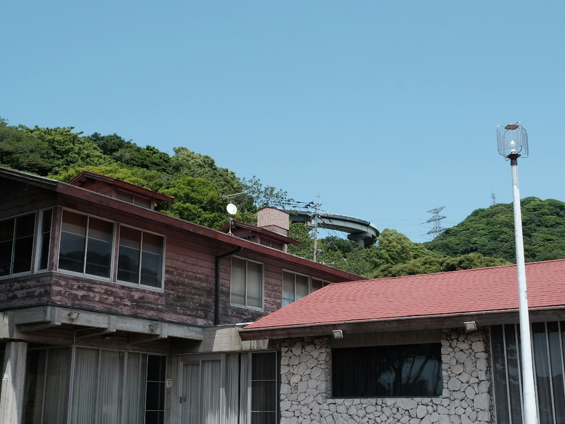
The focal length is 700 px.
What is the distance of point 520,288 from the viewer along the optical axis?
1047 cm

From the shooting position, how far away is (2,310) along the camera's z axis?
1545 cm

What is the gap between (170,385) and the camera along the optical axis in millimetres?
18463

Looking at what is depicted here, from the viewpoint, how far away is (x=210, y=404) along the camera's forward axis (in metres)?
17.9

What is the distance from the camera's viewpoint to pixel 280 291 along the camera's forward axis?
22093mm

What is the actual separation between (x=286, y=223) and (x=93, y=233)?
35.0 feet

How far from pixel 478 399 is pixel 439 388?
3.00ft

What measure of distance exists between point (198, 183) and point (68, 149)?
9618 millimetres

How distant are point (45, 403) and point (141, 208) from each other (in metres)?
5.08

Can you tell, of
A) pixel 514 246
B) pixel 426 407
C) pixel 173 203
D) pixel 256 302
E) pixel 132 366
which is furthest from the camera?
pixel 514 246

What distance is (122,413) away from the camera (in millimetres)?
16983

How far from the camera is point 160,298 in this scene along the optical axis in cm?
1764

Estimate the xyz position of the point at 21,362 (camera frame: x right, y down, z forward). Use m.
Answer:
(-5.69, 3.29, 15.06)

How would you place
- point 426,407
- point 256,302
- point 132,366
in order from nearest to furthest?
point 426,407 < point 132,366 < point 256,302

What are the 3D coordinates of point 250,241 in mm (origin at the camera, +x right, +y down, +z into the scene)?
(-961, 903, 20972)

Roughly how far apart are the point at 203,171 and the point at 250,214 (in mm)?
6178

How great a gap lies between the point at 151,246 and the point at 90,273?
2123mm

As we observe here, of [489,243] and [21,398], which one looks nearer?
[21,398]

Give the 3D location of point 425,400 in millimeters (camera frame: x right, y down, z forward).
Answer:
(2909, 3833, 14191)

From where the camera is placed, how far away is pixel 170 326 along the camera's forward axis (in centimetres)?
1729

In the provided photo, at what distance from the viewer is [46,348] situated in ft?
53.7

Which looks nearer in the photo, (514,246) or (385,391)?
(385,391)

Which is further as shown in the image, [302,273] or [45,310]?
[302,273]
